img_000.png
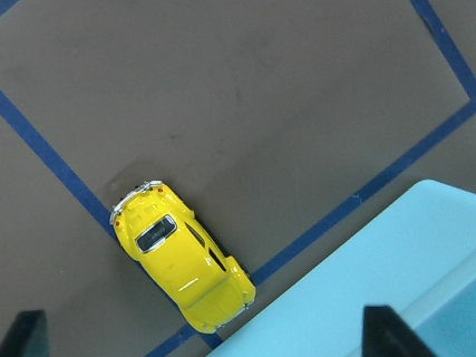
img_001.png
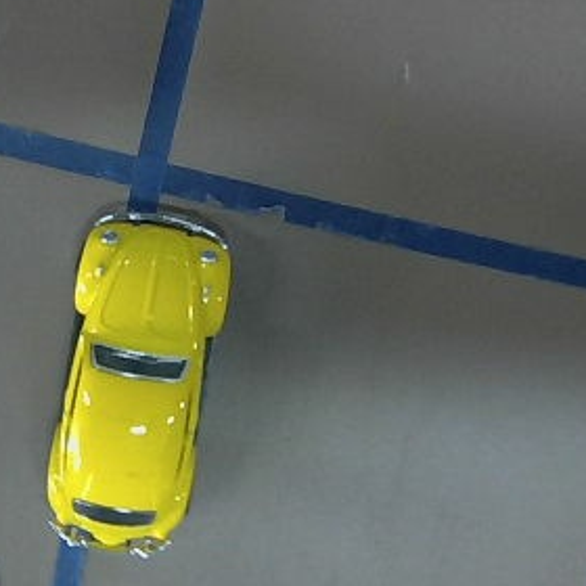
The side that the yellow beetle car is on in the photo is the left.
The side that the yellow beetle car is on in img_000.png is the left.
